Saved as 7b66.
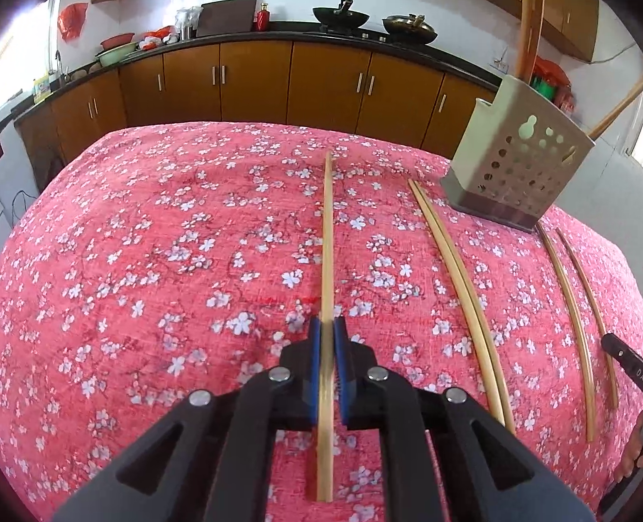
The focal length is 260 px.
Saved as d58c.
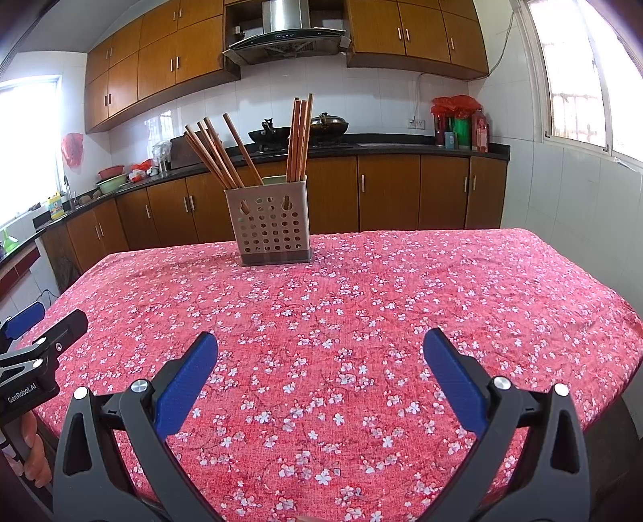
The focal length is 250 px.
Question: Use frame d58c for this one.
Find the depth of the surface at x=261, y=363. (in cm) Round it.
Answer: 24 cm

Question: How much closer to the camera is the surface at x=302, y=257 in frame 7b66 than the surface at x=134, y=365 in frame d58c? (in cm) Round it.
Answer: 6 cm

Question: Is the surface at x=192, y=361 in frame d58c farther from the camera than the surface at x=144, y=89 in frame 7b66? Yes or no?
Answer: no

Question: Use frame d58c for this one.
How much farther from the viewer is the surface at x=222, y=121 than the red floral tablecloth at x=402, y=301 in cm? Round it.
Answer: 145 cm

